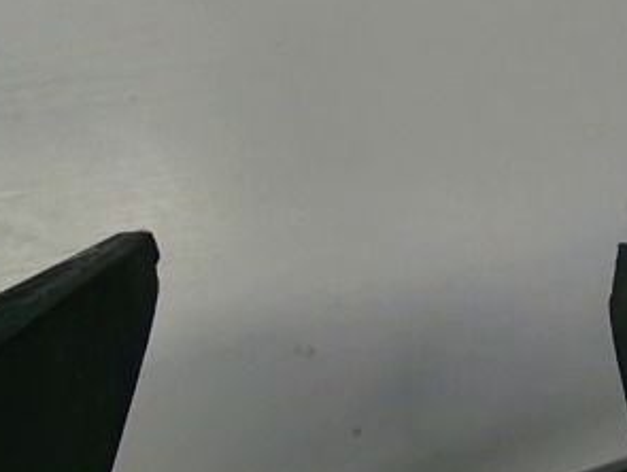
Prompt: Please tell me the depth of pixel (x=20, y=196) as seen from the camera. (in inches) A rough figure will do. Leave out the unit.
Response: 14

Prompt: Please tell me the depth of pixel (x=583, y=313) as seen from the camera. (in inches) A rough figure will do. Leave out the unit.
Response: 15

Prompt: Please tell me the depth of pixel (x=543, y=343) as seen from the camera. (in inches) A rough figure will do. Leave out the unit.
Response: 14

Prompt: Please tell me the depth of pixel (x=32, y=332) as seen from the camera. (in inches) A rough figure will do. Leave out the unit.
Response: 4

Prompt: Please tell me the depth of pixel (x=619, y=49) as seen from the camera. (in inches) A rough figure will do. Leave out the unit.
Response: 15

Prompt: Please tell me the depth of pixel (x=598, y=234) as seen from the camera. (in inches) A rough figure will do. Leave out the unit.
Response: 15

